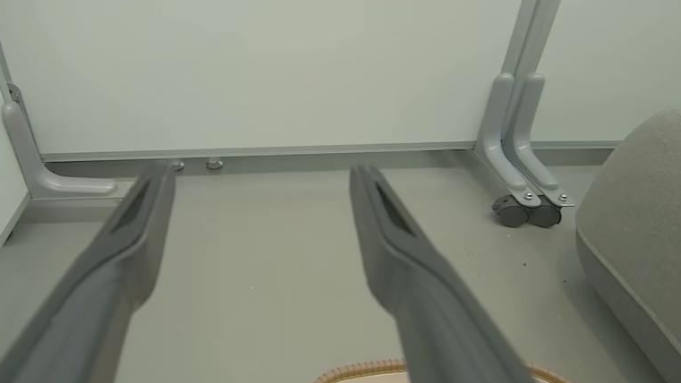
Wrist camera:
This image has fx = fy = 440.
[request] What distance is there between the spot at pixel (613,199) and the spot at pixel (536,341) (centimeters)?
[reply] 22.9 cm.
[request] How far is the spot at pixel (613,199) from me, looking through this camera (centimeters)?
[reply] 68.0 cm.
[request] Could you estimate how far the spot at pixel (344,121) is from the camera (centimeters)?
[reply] 90.7 cm.
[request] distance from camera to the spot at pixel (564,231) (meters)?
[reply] 0.917 m.
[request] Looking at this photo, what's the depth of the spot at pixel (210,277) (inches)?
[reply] 28.2 in.
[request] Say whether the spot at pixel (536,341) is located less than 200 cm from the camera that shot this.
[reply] Yep.
